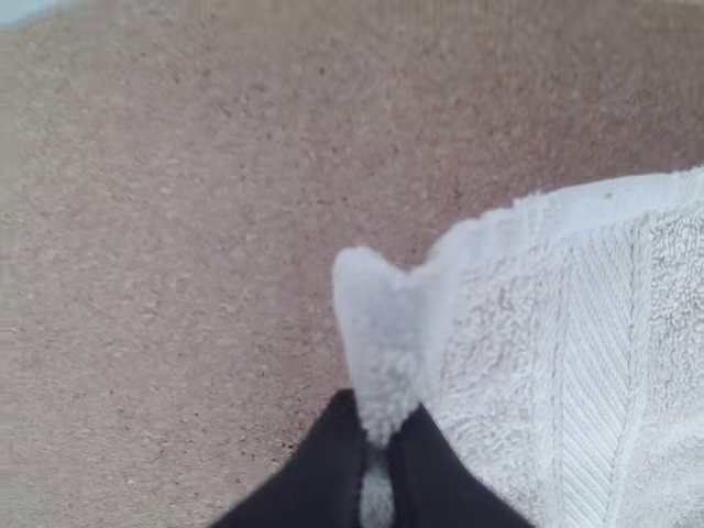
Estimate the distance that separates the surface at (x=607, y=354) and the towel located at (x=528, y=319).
Around 2.4 centimeters.
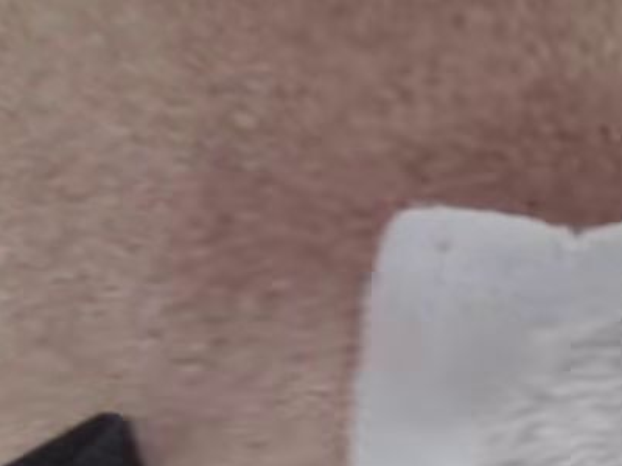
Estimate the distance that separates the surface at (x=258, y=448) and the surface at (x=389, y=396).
Around 1.8 centimeters.
